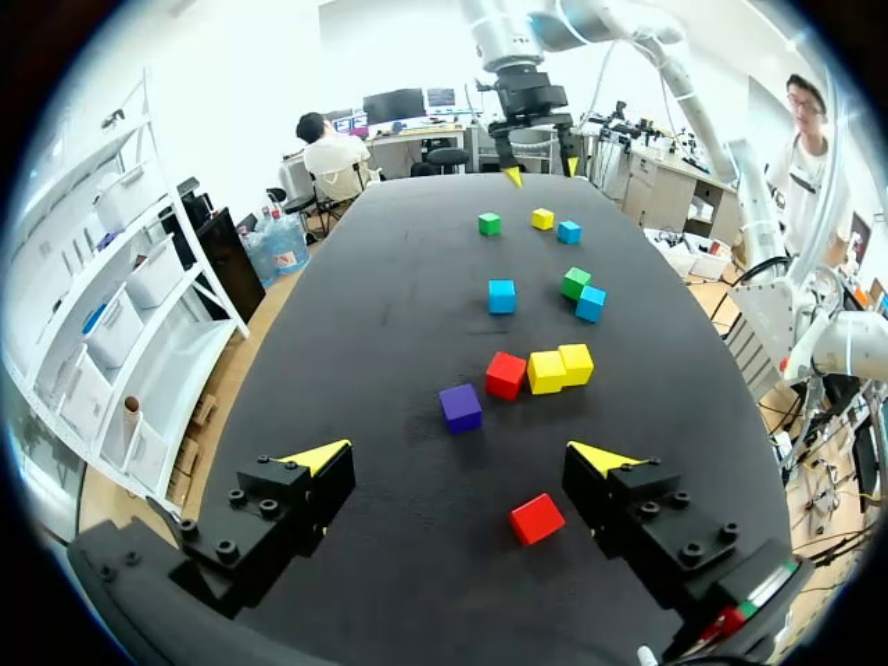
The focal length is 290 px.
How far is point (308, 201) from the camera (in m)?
1.935
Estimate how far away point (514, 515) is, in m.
0.180
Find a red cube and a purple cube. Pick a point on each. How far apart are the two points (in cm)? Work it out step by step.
Red cube: pixel (507, 368), depth ≈ 27.0 cm
Purple cube: pixel (461, 403), depth ≈ 24.8 cm
Gap in the image plane ≈ 5.1 cm
Depth gap = 27.0 - 24.8 = 2.2 cm
Total distance = √(gap in the image plane² + depth gap²) = √(5.1² + 2.2²) = 5.6 cm
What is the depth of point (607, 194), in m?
2.185
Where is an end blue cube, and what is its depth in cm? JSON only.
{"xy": [569, 229], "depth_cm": 45.8}
